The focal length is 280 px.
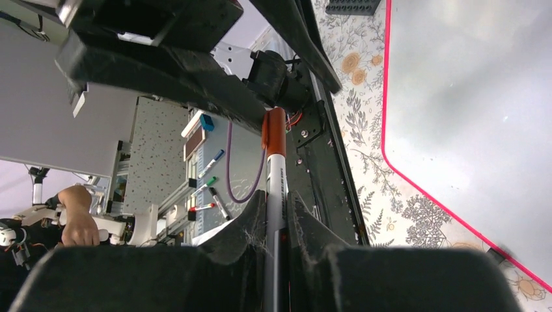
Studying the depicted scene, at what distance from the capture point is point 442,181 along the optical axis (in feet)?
0.984

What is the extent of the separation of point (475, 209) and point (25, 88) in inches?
109.33

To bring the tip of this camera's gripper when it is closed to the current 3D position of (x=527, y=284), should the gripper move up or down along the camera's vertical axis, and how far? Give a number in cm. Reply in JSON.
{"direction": "down", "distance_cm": 10.1}

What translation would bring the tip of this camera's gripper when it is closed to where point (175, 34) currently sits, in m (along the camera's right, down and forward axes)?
(-0.057, -0.088, 0.006)

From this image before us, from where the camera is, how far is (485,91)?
21.6 cm

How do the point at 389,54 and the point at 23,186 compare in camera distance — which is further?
the point at 23,186

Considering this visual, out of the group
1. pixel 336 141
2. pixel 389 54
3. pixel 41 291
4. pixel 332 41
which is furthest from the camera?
pixel 332 41

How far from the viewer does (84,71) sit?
4.73 inches

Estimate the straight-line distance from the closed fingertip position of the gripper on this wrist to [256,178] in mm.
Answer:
486

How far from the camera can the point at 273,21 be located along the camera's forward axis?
0.132 m

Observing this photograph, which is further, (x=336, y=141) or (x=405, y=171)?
(x=336, y=141)

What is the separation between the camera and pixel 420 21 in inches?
9.53

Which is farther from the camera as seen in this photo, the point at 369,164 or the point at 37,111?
the point at 37,111

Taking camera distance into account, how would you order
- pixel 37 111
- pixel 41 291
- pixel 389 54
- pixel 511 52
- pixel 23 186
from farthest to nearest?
pixel 23 186, pixel 37 111, pixel 389 54, pixel 511 52, pixel 41 291

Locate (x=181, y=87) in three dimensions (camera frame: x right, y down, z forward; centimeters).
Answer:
(-5.1, -3.8, 14.8)

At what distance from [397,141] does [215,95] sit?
25.7 cm

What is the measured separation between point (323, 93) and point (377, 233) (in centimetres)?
28.3

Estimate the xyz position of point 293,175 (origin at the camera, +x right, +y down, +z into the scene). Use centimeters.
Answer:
(2.9, 3.1, 54.2)

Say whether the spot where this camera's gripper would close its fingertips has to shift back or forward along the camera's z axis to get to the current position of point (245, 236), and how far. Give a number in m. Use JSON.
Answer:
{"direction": "back", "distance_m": 0.066}

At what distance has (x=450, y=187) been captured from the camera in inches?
11.53

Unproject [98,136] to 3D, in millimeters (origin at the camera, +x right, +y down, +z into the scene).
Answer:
(-1449, -186, 2246)

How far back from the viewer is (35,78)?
2.114 metres

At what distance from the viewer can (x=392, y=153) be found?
0.360 m

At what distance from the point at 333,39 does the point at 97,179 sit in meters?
2.439

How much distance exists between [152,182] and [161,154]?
0.910 feet

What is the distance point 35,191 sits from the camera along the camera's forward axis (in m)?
2.491

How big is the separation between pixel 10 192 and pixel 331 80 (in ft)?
11.162
